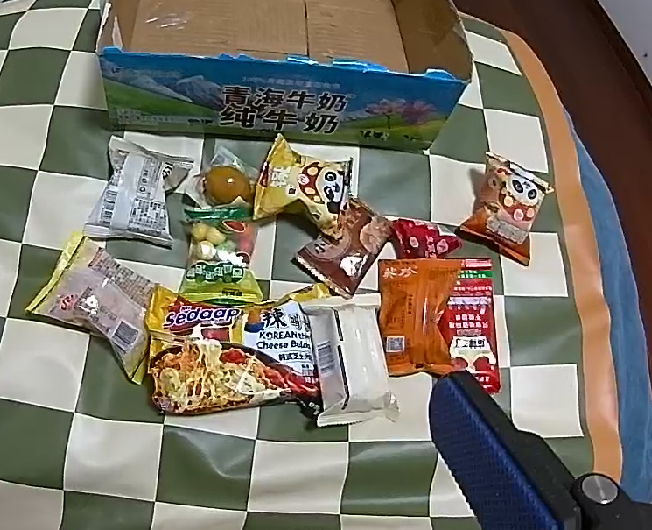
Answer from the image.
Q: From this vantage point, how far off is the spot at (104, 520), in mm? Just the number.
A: 361
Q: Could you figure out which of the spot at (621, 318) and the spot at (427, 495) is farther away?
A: spot at (621, 318)
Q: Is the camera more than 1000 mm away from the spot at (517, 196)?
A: No.
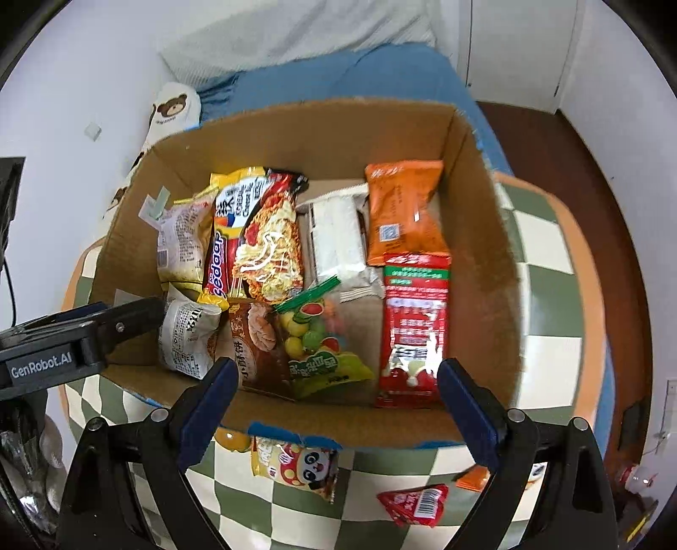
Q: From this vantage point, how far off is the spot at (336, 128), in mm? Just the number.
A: 214
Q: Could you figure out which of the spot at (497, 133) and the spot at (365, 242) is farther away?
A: spot at (497, 133)
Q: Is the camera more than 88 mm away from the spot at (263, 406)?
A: Yes.
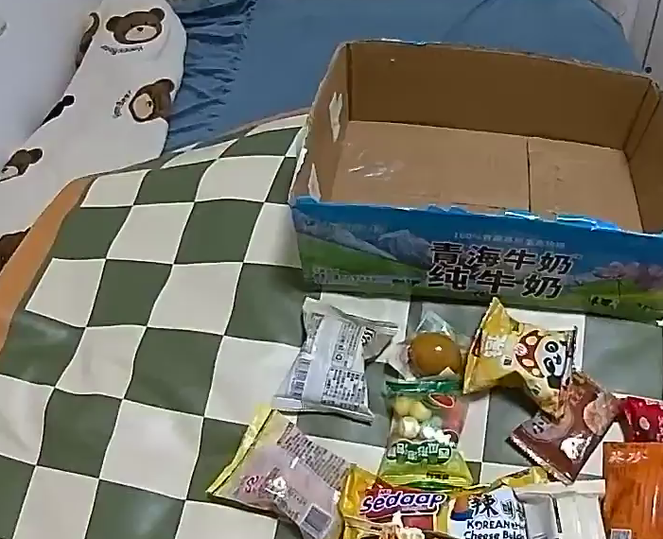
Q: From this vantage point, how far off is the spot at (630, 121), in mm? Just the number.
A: 648
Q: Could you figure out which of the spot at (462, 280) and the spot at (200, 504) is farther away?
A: spot at (462, 280)
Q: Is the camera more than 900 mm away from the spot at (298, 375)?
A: No.
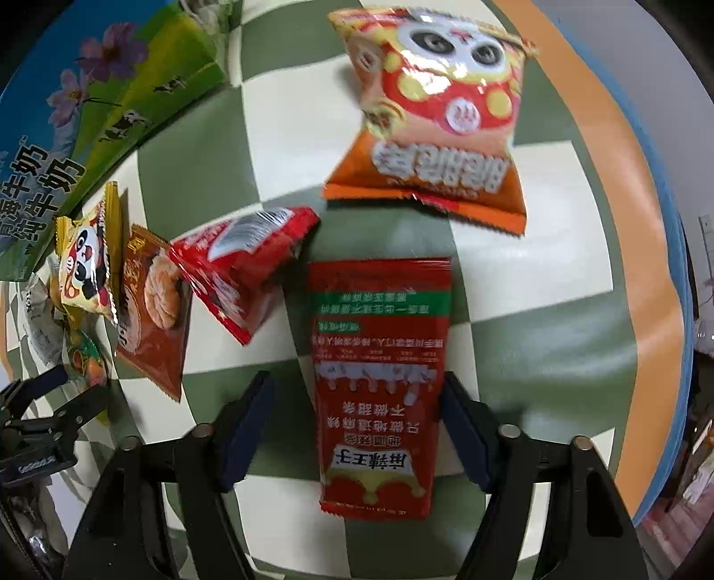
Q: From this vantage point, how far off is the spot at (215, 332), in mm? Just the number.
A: 126
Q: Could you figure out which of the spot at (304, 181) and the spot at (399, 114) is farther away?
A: spot at (304, 181)
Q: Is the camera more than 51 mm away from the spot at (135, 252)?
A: Yes.
